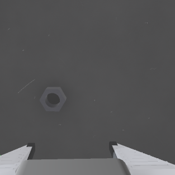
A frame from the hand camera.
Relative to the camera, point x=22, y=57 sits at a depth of 21.8 cm.
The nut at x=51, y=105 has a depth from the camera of 22.1 cm.
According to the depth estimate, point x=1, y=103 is 22.7 cm from the camera.
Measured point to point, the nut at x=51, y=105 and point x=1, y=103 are 6.3 cm apart.
